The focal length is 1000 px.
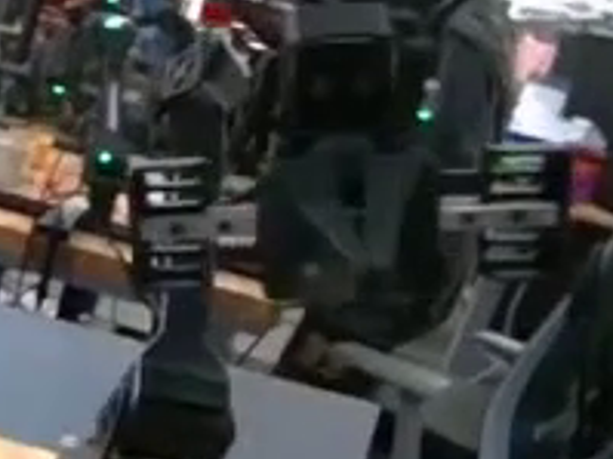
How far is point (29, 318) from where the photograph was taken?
1.62m

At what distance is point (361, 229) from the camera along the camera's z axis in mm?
396

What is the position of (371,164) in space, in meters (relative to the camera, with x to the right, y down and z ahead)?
(0.024, -0.025, 0.420)

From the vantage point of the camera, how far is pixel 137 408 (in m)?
0.66

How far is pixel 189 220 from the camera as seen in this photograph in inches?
16.73

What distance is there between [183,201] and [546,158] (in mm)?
150

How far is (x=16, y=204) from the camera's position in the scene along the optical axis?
5.909ft

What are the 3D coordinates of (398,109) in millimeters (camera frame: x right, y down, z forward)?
(36, -49, 435)

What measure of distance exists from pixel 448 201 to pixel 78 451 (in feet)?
1.63

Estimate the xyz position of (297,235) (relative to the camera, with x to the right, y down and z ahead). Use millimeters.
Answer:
(-5, 3, 402)

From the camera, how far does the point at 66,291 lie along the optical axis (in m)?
1.76

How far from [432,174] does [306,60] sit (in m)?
0.07

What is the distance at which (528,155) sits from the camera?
43.5cm

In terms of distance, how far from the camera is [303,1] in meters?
0.45

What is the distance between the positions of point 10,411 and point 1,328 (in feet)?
0.48

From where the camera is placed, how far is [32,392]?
163.4cm

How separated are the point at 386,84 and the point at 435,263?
0.08 metres
